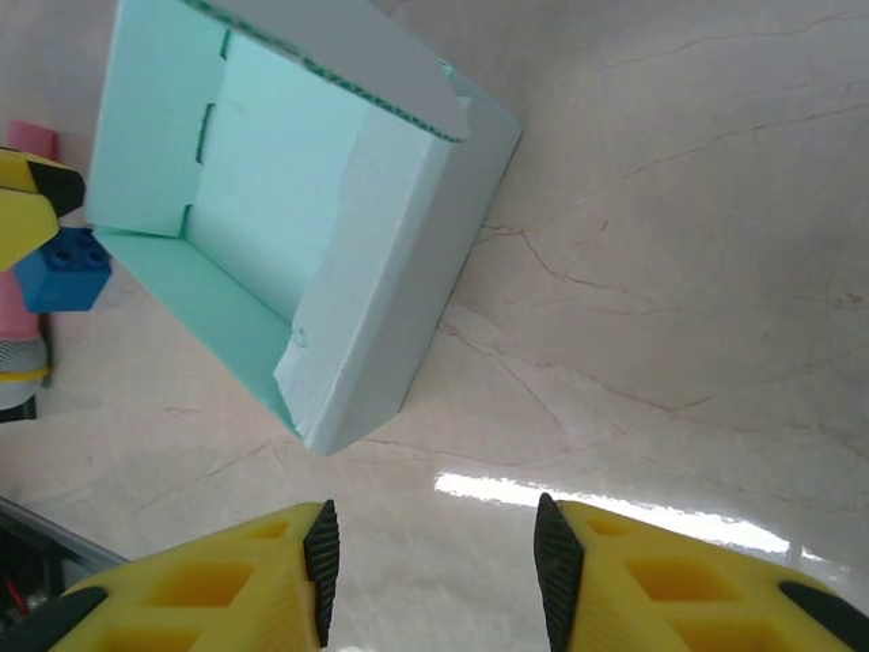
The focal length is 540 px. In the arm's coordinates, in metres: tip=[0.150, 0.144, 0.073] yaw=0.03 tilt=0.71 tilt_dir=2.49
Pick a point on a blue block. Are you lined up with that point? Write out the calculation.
Blue block: at (61, 268)
Where the gripper would land, going straight down: (569, 446)
Offset right in the image: about -0.264 m
Offset up in the image: about 0.063 m
Image right, in the arm's axes = (cos(yaw), sin(yaw)) = (cos(0.03), sin(0.03)) = (1.000, 0.030)
Image up, in the arm's axes = (-sin(yaw), cos(yaw)) = (-0.030, 1.000)
Move = offset right * image right + offset up * image up = -0.264 * (1.000, 0.030) + 0.063 * (-0.030, 1.000) = (-0.266, 0.055) m
New position = tip + move = (0.150, 0.144) + (-0.266, 0.055) = (-0.116, 0.199) m
Length of the move = sqrt((-0.266)^2 + 0.055^2) = 0.272 m
Lined up (within 0.02 m)? 0.272 >= 0.02, so no
